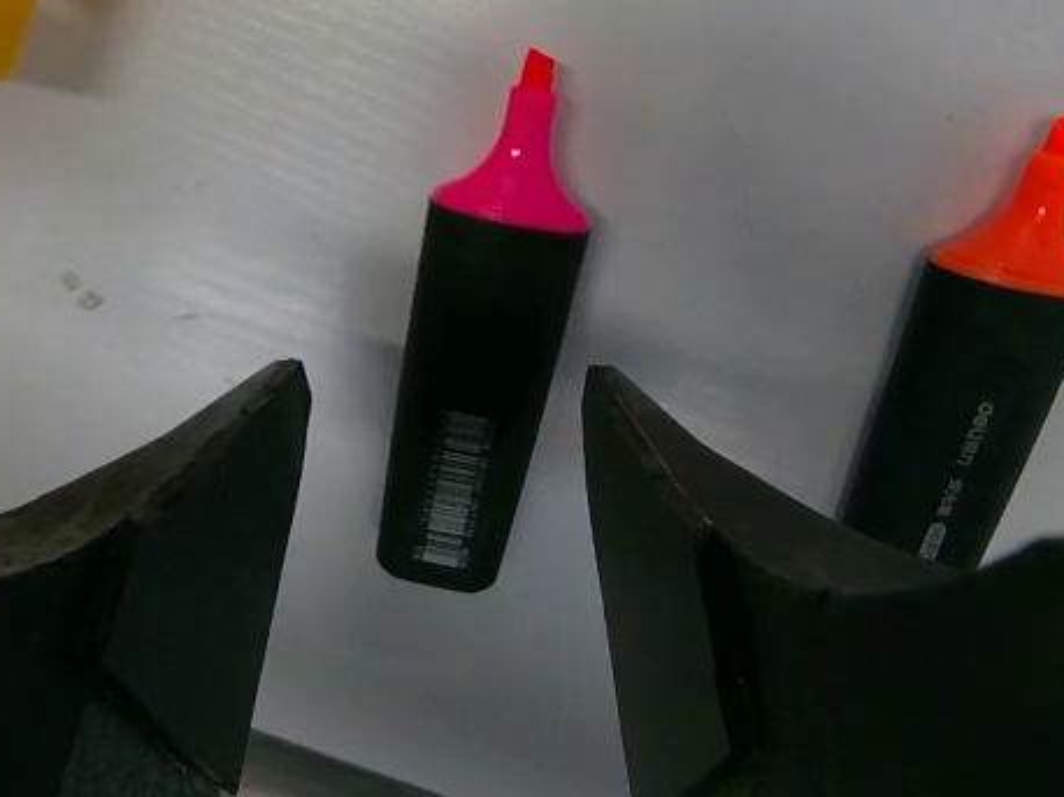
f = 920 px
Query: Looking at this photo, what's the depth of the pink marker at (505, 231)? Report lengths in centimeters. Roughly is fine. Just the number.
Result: 15
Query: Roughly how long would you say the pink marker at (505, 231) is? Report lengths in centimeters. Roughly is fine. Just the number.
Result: 10
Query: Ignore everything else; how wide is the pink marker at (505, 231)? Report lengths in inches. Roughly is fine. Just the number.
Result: 1
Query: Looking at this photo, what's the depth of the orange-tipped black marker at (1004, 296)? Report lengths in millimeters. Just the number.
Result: 145
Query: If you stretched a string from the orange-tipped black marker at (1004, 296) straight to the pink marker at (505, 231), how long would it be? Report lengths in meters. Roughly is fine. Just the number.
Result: 0.08
